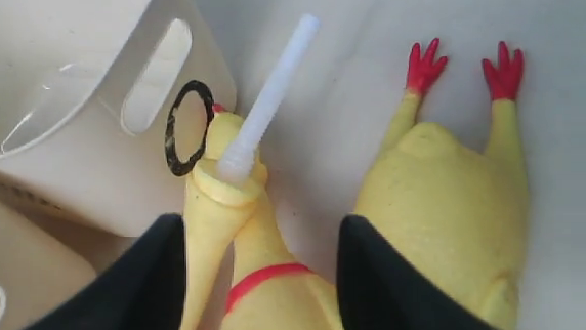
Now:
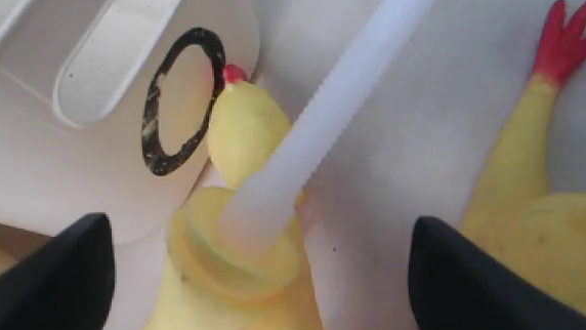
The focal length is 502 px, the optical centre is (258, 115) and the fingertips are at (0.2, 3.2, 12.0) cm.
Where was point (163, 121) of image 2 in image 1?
[177, 139]
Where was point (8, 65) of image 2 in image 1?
[102, 95]
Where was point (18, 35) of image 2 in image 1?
[107, 79]
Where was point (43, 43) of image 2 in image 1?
[117, 84]
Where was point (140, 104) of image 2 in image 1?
[164, 125]
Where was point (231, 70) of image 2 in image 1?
[217, 106]
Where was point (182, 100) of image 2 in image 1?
[188, 128]
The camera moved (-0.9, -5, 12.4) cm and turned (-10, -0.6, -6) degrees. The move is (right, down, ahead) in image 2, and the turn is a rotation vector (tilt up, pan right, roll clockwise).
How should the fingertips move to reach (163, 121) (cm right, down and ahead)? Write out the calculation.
Same point in image 1: (177, 139)
Lens distortion: small
Without the rotation = (177, 139) rotated by (10, 0.6, 6) degrees = (184, 43)
Shift in y = 43 − 121 = -78 px
Pixels from centre = 43 − 115 = -72 px
Depth = (focal length × move down − pixels from centre × move ahead) / shift = (502 × (-5) − (-72) × 12.4) / (-78) = (-2510 − (-892.8)) / (-78) = -1617.2 / (-78) = 20.7 cm
Right of the camera = (x − centre x) × depth / focal length = (163 − 258) × 20.7 / 502 = -3.9 cm
Down from the camera = (y − centre y) × depth / focal length = (121 − 115) × 20.7 / 502 = 0.2 cm
Offset = (right, down, depth) − fingertips = (-3.9, 0.2, 20.7) − (0.2, 3.2, 12.0) = (-4.1, -3.0, 8.7) cm
Between the fingers? no
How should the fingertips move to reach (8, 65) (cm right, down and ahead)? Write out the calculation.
Same point in image 1: (102, 95)
Lens distortion: small
Without the rotation = (102, 95) rotated by (10, 0.6, 6) degrees = (112, -10)
Shift in x = 112 − 8 = 104 px
Pixels from centre = 112 − 258 = -146 px
Depth = (focal length × move right − pixels from centre × move ahead) / shift = (502 × (-0.9) − (-146) × 12.4) / 104 = (-451.8 − (-1810.4)) / 104 = 1358.6 / 104 = 13.1 cm
Right of the camera = (x − centre x) × depth / focal length = (8 − 258) × 13.1 / 502 = -6.5 cm
Down from the camera = (y − centre y) × depth / focal length = (65 − 115) × 13.1 / 502 = -1.3 cm
Offset = (right, down, depth) − fingertips = (-6.5, -1.3, 13.1) − (0.2, 3.2, 12.0) = (-6.7, -4.5, 1.1) cm
Between the fingers? no
